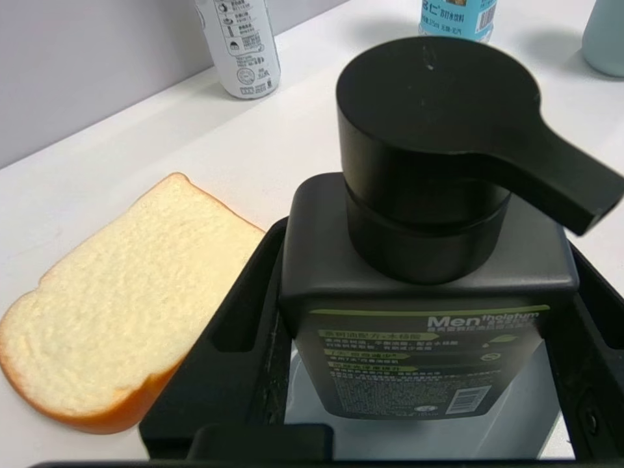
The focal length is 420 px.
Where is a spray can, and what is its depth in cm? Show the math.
Pixel: (235, 18)
Edges: (210, 53), (273, 37)
Span in the image = √((273 − 210)² + (53 − 37)²) = 65 px
True span ≈ 4.8 cm
Distance = focal length × true span / span in the image = 420 × 4.8 / 65 = 31.0 cm
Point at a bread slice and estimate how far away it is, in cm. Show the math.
Pixel: (99, 332)
Edges: (40, 412), (199, 189)
Span in the image = √((199 − 40)² + (412 − 189)²) = 274 px
True span ≈ 13.8 cm
Distance = focal length × true span / span in the image = 420 × 13.8 / 274 = 21.2 cm
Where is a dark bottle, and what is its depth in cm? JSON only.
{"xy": [429, 268], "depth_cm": 8.2}
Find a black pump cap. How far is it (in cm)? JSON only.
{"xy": [449, 142], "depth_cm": 6.2}
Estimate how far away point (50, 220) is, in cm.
27.7
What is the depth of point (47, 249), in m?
0.263
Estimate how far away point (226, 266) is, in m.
0.228
